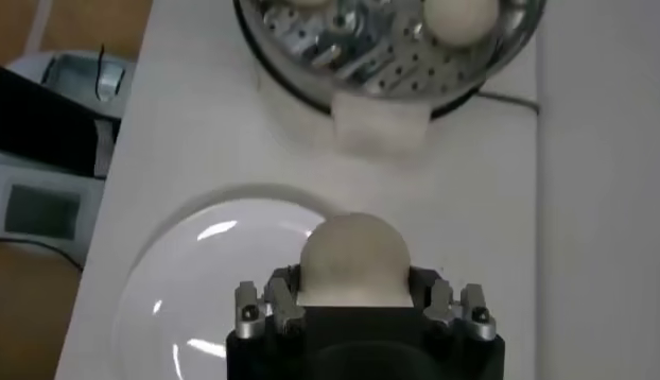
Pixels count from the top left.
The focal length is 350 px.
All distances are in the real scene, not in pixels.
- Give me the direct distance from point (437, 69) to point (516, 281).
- It comes to 0.318 m.
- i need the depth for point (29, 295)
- It's roughly 1.098 m from the lens.
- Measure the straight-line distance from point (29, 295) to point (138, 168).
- About 1.002 m.
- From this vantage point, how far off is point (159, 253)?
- 0.420 m or so.
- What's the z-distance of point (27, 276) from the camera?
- The camera is 1.107 m from point (27, 276).
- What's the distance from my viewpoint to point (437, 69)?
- Estimated at 0.369 m.
